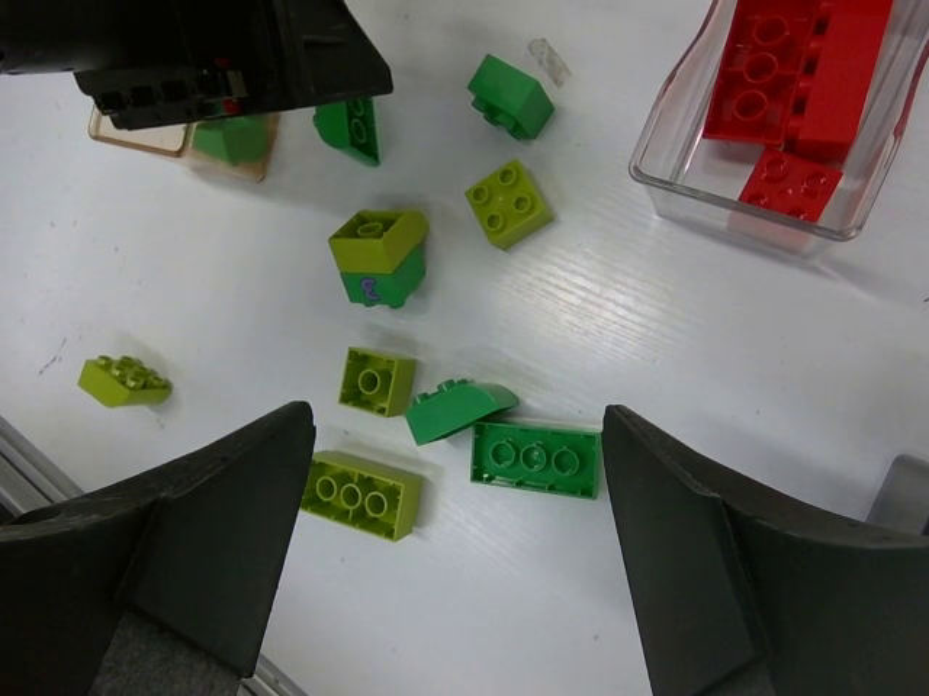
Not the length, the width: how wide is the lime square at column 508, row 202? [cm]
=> 3.3
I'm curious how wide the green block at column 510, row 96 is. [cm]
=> 2.8
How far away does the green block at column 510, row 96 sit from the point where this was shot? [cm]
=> 26.6
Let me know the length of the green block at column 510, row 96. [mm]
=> 42
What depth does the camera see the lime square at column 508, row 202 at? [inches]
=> 10.9
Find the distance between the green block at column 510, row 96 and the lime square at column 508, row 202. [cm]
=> 4.8
